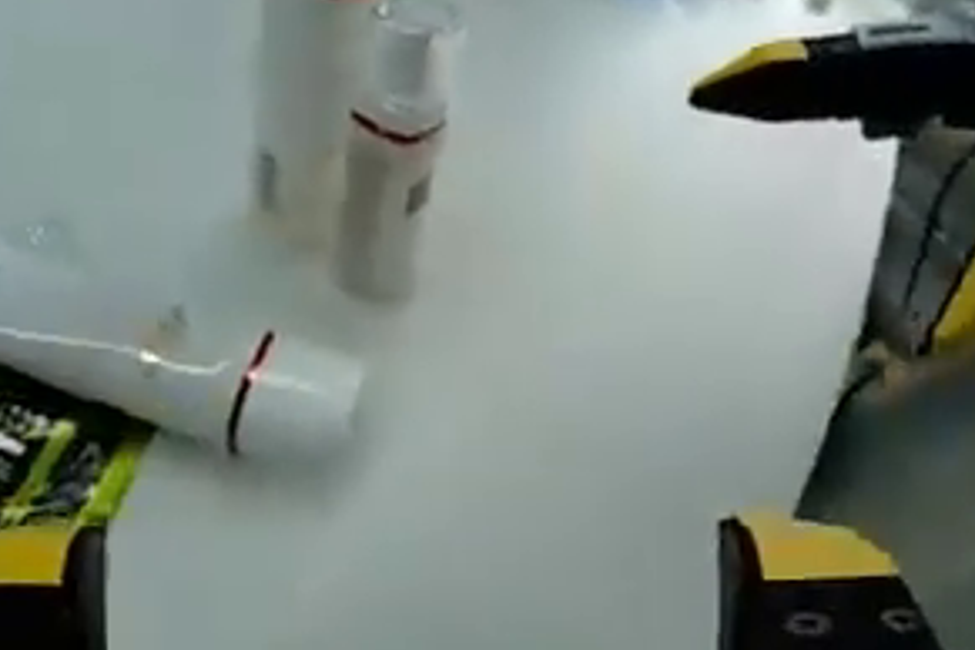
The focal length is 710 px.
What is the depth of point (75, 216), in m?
0.300
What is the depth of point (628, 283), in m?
0.335
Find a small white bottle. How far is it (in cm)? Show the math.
Pixel: (400, 118)
Edge pixels: (349, 136), (438, 154)
Size in the image = √((438 − 349)² + (154 − 136)²) = 91 px
Real size ≈ 3.2 cm
Depth = focal length × real size / size in the image = 710 × 3.2 / 91 = 25.0 cm
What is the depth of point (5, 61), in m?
0.389
